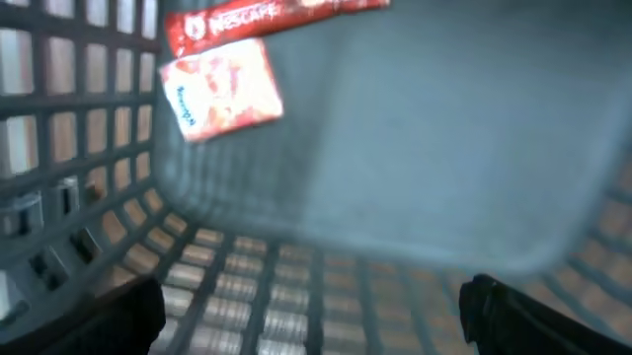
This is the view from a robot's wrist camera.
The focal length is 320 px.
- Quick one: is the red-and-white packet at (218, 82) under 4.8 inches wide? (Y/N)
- Y
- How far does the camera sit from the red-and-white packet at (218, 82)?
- about 8.5 inches
